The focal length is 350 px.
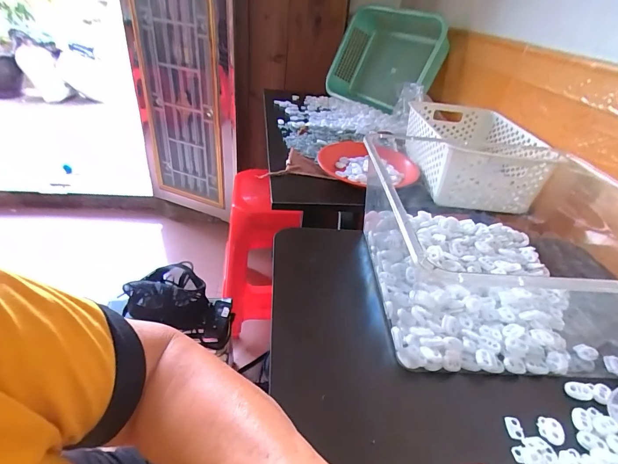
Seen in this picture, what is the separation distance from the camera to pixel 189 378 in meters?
0.27

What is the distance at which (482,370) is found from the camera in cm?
34.2

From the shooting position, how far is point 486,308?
40.6cm

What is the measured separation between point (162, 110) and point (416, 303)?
4.518ft

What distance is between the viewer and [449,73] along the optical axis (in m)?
1.11

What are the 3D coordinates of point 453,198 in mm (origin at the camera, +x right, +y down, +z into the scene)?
(257, -60, 619)

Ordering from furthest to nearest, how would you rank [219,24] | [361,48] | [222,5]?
[361,48] > [219,24] > [222,5]

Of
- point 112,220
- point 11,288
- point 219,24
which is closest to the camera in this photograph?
point 11,288

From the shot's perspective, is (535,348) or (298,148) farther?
(298,148)

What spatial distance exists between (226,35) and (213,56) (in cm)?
17.5

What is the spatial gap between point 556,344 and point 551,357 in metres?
0.02

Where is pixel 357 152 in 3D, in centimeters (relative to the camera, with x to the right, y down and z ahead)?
(10.3, -16.6, 73.0)

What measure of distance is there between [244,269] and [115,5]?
1.92 meters

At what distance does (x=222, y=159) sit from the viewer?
151.8 centimetres

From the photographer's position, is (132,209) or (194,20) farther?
(132,209)

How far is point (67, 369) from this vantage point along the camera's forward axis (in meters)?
0.23

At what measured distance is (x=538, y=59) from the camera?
0.74m

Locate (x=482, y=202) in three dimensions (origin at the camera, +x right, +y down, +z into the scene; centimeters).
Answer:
(30.9, -5.3, 62.1)

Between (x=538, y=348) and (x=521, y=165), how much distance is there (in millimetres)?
312

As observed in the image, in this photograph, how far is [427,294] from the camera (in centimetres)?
40.2

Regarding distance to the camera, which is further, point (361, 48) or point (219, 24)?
point (361, 48)

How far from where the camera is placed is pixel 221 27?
1.01 metres

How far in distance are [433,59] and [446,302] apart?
2.942 feet
